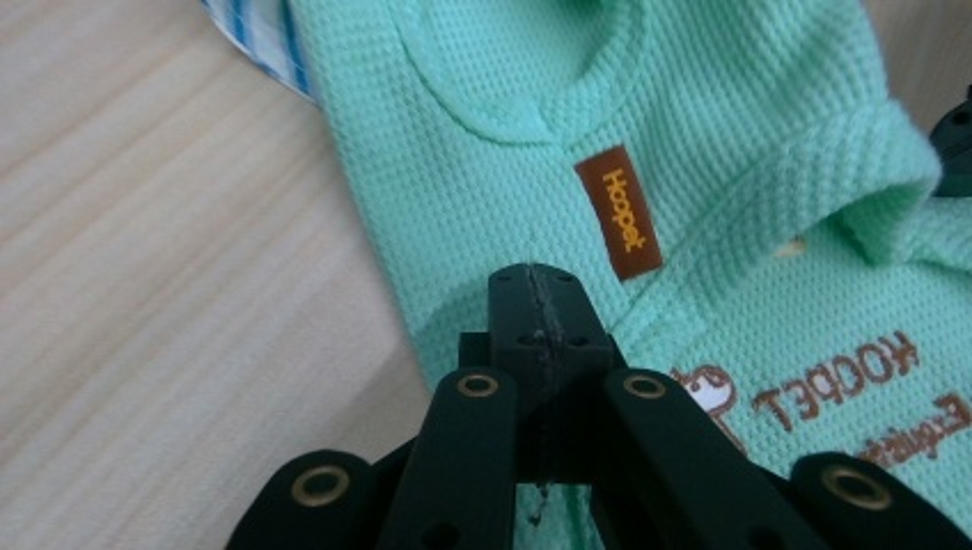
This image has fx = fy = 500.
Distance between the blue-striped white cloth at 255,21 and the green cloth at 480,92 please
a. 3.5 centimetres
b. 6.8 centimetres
b
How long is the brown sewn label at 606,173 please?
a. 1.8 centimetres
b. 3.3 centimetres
b
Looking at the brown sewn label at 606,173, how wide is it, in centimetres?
1.3 centimetres.
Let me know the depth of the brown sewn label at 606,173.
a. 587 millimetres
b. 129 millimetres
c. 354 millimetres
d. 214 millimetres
b
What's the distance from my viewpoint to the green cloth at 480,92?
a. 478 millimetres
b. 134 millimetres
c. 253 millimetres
b
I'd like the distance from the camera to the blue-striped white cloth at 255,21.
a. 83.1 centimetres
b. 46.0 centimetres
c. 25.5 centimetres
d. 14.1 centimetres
d
